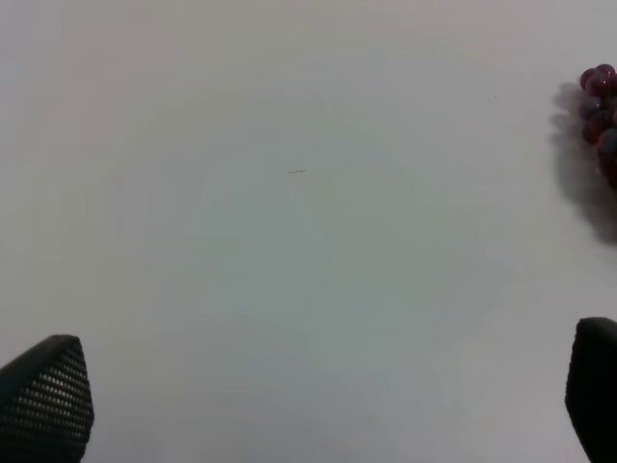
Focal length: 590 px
### Estimate the real-world distance between the spot at pixel (488, 422) and the spot at pixel (469, 124).
9.5 inches.

### Work out how far the spot at pixel (102, 383) is from the camera's viewpoint.
14.6 inches.

### Tell me which of the spot at pixel (517, 423) and the spot at pixel (447, 130) is more distant from the lens.
The spot at pixel (447, 130).

### At what distance from the camera does the spot at pixel (179, 424) appear?
14.0 inches.

